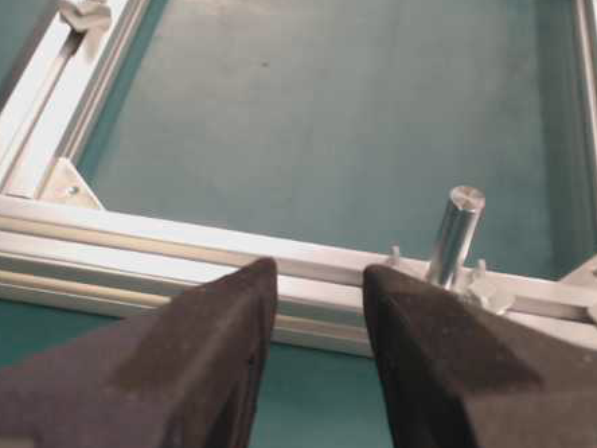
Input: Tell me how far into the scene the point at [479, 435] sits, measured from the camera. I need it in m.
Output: ~0.073 m
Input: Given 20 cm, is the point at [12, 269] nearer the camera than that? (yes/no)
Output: no
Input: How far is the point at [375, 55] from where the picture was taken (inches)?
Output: ~18.4 in
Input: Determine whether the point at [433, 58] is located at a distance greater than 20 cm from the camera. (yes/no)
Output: yes
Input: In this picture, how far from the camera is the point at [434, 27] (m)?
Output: ~0.490 m
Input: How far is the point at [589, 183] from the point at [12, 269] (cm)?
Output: ~26.7 cm
